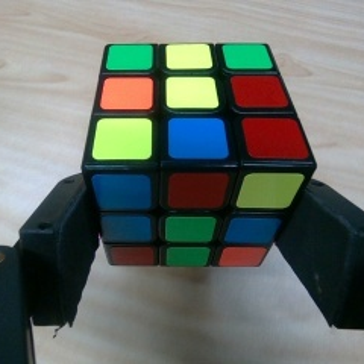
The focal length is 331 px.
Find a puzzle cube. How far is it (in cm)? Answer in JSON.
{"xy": [197, 143], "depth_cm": 7.3}
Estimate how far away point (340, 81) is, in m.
0.231
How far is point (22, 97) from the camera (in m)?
0.221
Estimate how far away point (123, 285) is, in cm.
15.4
